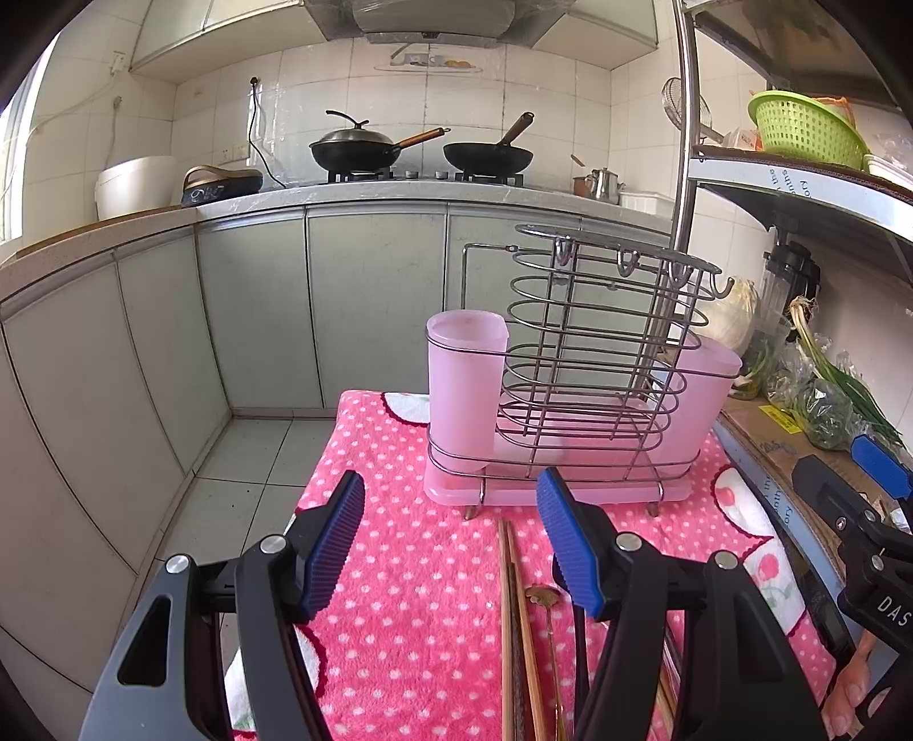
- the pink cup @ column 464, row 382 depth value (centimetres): 24.9
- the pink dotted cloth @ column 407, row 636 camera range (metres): 0.199
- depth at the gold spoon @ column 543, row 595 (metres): 0.229
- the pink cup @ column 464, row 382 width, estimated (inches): 2.1
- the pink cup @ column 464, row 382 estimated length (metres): 0.135
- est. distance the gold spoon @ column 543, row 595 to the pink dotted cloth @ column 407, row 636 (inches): 4.2
